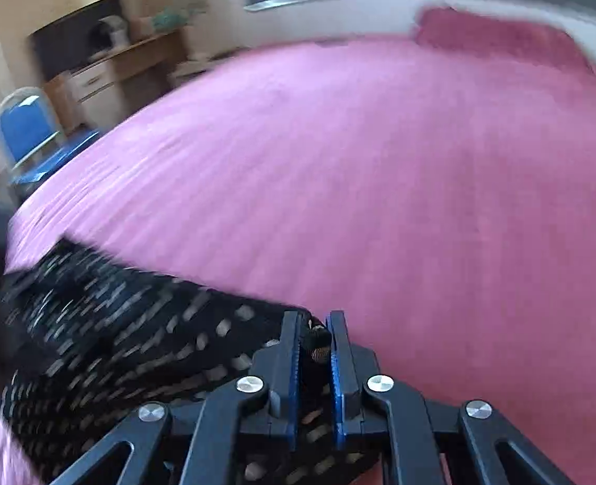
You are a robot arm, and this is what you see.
From where the picture was taken, pixel (59, 161) is about 1039 millimetres away.
In this image, the depth of pixel (274, 362) is roughly 86 millimetres.
Checking pixel (52, 129) against pixel (139, 418), the farther from the camera turns out to be pixel (52, 129).
